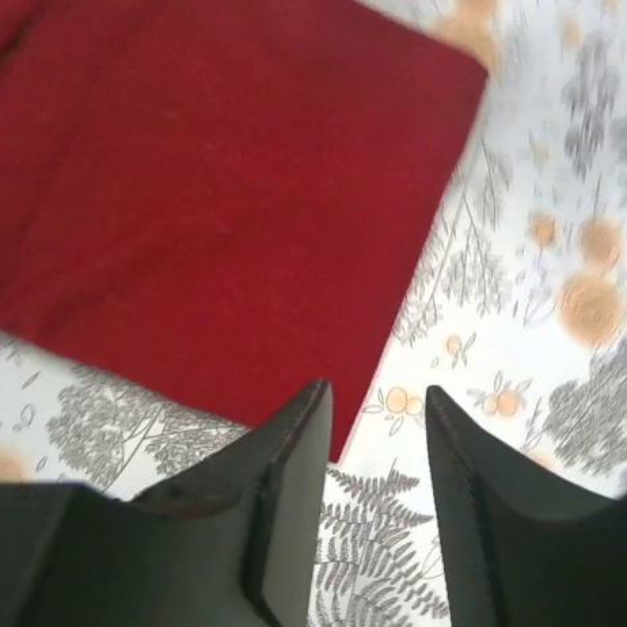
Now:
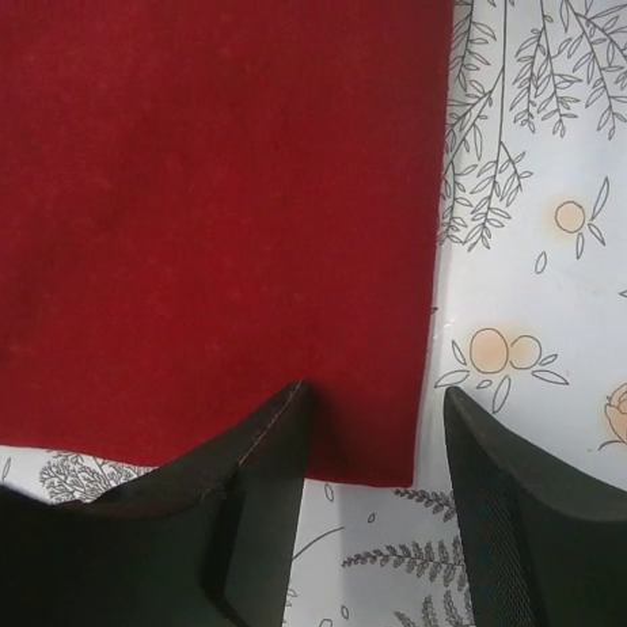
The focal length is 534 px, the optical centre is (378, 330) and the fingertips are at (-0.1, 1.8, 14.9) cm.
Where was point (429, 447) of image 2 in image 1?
[349, 444]
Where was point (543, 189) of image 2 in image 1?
[445, 327]
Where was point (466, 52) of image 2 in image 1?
[428, 247]
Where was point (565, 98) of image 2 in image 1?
[466, 288]
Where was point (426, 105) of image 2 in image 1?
[402, 264]
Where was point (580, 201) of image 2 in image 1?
[460, 339]
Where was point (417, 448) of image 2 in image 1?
[342, 444]
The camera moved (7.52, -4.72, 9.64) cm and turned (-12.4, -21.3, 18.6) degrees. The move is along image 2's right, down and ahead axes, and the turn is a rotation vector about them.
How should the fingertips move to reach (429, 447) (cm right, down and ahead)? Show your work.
Match in image 1: (349, 444)
Lens distortion: small
Without the rotation = (349, 444) rotated by (12.4, 21.3, -18.6) degrees = (570, 301)
Parallax in y = 301 - 447 = -146 px
Pixels from centre = 301 - 330 = -29 px
Depth = (focal length * move down - pixels from centre * move ahead) / parallax = (534 * (-4.72) - (-29) * 9.64) / (-146) = (-2520.48 - (-279.56)) / (-146) = -2240.92 / (-146) = 15.3 cm
Right of the camera = (x - centre x) * depth / focal length = (429 - 378) * 15.3 / 534 = 1.5 cm
Down from the camera = (y - centre y) * depth / focal length = (447 - 330) * 15.3 / 534 = 3.4 cm
From the fingertips = (right, down, depth) - fingertips = (1.5, 3.4, 15.3) - (-0.1, 1.8, 14.9) = (1.6, 1.6, 0.4) cm
Between the fingers? maybe
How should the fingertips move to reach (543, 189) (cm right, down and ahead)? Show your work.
Match in image 1: (445, 327)
Lens distortion: small
Without the rotation = (445, 327) rotated by (12.4, 21.3, -18.6) degrees = (644, 141)
Parallax in x = 644 - 543 = 101 px
Pixels from centre = 644 - 378 = 266 px
Depth = (focal length * move right - pixels from centre * move ahead) / parallax = (534 * 7.52 - 266 * 9.64) / 101 = (4015.68 - 2564.24) / 101 = 1451.44 / 101 = 14.4 cm
Right of the camera = (x - centre x) * depth / focal length = (543 - 378) * 14.4 / 534 = 4.4 cm
Down from the camera = (y - centre y) * depth / focal length = (189 - 330) * 14.4 / 534 = -3.8 cm
From the fingertips = (right, down, depth) - fingertips = (4.4, -3.8, 14.4) - (-0.1, 1.8, 14.9) = (4.5, -5.6, -0.5) cm
Between the fingers? no
